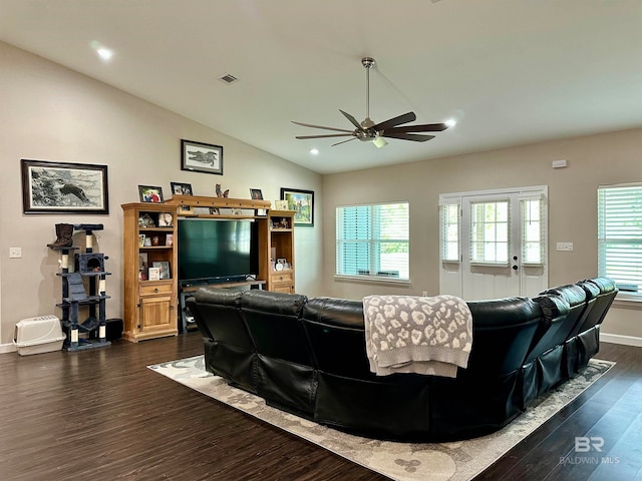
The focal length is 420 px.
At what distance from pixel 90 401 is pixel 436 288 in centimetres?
544

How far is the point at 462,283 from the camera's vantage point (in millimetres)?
6930

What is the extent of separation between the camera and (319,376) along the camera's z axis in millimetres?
3027

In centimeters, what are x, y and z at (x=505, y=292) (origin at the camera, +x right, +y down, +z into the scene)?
(280, 79, 645)

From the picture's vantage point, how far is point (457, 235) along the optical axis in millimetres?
6984

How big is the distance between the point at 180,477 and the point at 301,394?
1015 millimetres

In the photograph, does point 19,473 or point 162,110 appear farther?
point 162,110

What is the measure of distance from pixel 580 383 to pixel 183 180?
590cm

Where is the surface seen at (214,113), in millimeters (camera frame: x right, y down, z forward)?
(-1641, -1949, 6504)

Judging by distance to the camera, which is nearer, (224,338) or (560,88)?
(224,338)

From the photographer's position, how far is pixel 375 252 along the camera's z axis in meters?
8.27

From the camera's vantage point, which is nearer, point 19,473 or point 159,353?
point 19,473

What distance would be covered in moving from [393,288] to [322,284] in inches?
70.2

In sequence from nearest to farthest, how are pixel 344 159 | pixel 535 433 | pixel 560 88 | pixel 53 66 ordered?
pixel 535 433 → pixel 560 88 → pixel 53 66 → pixel 344 159

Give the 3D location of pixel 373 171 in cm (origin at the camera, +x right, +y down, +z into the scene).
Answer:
(102, -133, 823)

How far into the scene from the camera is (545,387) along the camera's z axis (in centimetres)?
351

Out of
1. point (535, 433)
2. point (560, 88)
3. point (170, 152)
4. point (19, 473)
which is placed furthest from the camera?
point (170, 152)

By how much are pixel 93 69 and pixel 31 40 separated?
0.72 m

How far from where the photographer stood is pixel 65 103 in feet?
18.7

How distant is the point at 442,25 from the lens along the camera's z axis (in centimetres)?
378

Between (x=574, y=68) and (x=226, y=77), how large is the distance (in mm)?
3887

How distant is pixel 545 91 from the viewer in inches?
186

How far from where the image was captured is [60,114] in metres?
5.65
